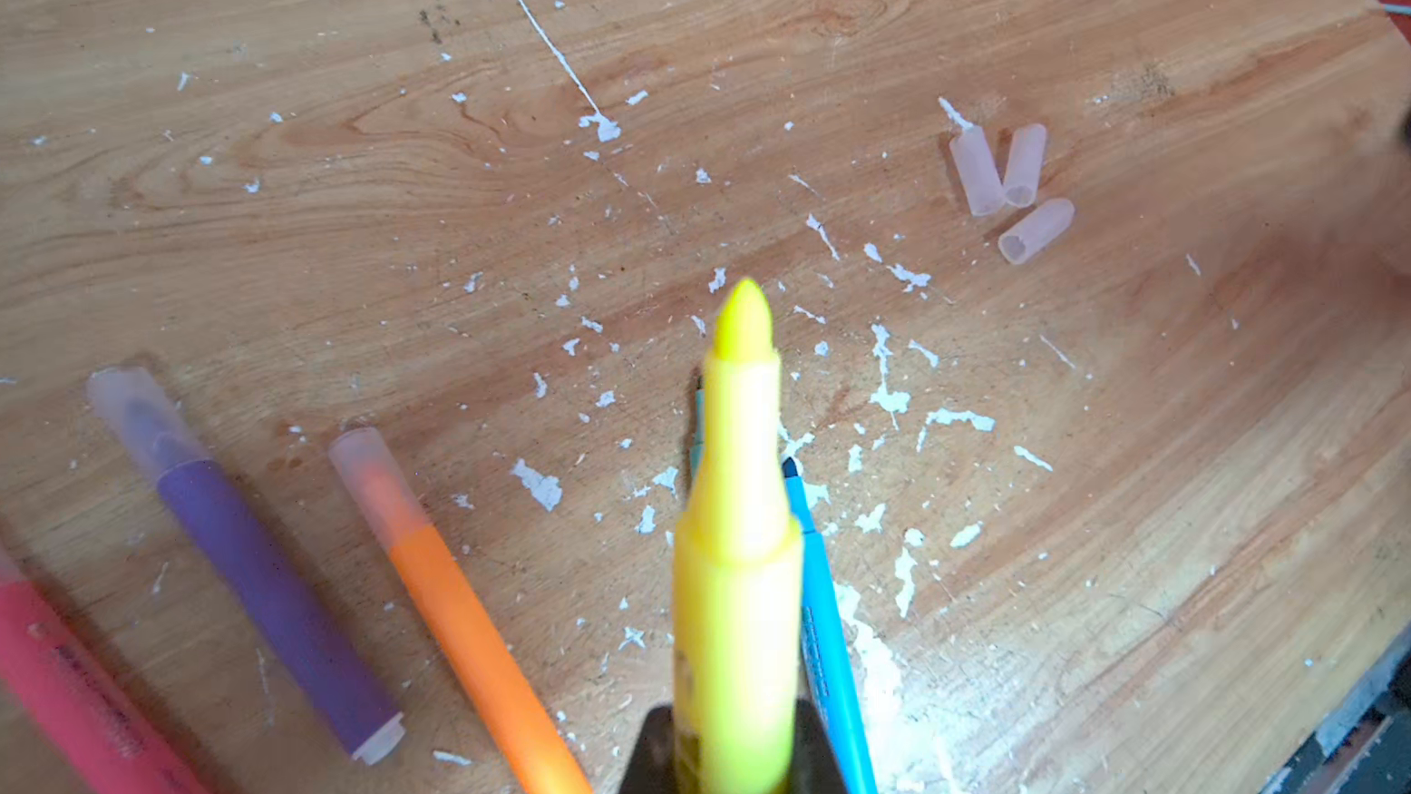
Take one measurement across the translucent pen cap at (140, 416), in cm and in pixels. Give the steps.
True span ≈ 3.7 cm
Edge pixels: (105, 369), (178, 465)
Apparent span = √((178 − 105)² + (465 − 369)²) = 121 px
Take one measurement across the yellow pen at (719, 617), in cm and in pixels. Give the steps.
True span ≈ 1.3 cm
Edge pixels: (674, 617), (799, 617)
Apparent span = 799 − 674 = 125 px
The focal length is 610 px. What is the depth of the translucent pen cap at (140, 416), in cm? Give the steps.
Distance from the camera = focal length × true span / apparent span = 610 × 3.7 / 121 = 18.7 cm
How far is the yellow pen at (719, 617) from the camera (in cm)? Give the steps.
Distance from the camera = focal length × true span / apparent span = 610 × 1.3 / 125 = 6.3 cm
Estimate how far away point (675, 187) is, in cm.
25.3
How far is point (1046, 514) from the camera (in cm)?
25.3
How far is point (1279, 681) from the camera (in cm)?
25.7
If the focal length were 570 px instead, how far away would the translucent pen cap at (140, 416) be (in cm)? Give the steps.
Distance from the camera = focal length × true span / apparent span = 570 × 3.7 / 121 = 17.4 cm
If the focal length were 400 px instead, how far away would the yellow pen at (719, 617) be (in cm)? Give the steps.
Distance from the camera = focal length × true span / apparent span = 400 × 1.3 / 125 = 4.2 cm
